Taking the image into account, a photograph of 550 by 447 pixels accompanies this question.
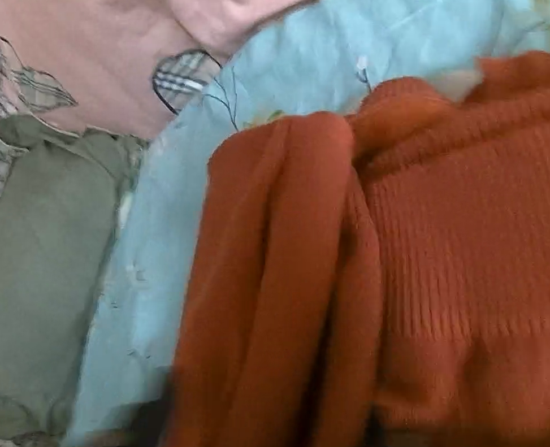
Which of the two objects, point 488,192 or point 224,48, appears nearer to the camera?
point 488,192

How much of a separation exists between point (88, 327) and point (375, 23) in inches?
22.09

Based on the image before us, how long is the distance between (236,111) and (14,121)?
55.0 centimetres

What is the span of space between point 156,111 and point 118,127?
10.9cm

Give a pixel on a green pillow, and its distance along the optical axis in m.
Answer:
(30,280), 0.462 m

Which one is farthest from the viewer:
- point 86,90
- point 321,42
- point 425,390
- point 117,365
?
point 86,90

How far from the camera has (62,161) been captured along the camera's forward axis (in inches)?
20.85

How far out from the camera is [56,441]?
467mm

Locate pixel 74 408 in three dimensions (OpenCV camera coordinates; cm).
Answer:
(-34.2, 30.3, 45.8)

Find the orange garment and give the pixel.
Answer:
(511, 252)

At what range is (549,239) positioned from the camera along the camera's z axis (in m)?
0.072

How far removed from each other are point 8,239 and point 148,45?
41.8 centimetres

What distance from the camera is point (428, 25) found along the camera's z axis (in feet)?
0.511

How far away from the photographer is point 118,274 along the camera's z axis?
1.579ft

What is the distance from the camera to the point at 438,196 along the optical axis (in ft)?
0.326

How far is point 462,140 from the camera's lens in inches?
3.93

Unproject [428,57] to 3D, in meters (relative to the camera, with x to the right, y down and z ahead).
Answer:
(0.080, -0.089, 0.155)

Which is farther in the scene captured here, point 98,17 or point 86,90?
point 86,90

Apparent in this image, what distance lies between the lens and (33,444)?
1.434 feet
